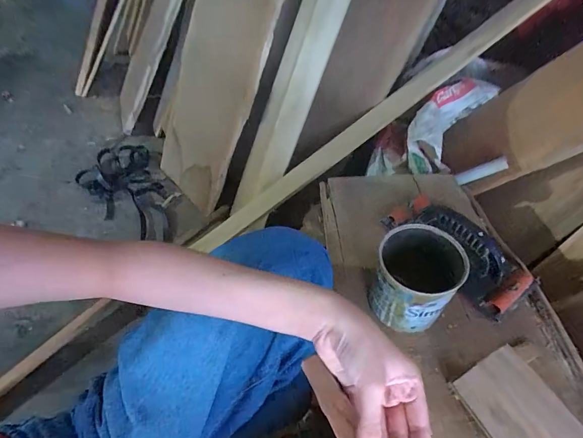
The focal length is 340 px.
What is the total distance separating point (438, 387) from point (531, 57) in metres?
1.247

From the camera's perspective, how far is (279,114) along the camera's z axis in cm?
81.1

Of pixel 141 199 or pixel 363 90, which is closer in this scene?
pixel 363 90

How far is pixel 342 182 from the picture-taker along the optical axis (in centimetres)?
65.4

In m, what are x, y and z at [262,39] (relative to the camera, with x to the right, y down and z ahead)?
(-0.071, -0.436, 0.815)

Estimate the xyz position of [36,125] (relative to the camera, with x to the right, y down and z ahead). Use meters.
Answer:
(-0.913, -0.335, 1.200)

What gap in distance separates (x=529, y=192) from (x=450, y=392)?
47.2 cm

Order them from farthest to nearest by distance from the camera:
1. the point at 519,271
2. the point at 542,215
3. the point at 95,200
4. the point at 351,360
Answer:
the point at 95,200, the point at 542,215, the point at 519,271, the point at 351,360

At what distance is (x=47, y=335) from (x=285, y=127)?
2.412 ft

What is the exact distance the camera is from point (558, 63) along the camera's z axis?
65.7 centimetres

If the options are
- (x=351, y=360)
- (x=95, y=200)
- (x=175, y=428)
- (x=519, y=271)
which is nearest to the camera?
(x=351, y=360)

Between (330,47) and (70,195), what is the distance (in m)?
0.957

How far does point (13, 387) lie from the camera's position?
0.694 m

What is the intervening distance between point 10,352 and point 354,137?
0.898 m

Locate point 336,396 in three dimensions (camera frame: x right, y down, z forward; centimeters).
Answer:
(3.8, 15.2, 28.6)

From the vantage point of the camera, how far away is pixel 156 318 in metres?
0.430

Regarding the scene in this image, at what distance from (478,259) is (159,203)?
91.3cm

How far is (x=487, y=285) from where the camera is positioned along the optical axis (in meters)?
0.478

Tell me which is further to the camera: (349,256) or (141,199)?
(141,199)

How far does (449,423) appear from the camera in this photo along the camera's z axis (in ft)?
1.281

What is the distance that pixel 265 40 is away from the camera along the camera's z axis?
807 millimetres

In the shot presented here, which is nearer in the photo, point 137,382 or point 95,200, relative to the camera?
point 137,382

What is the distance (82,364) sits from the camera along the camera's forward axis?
2.398 feet
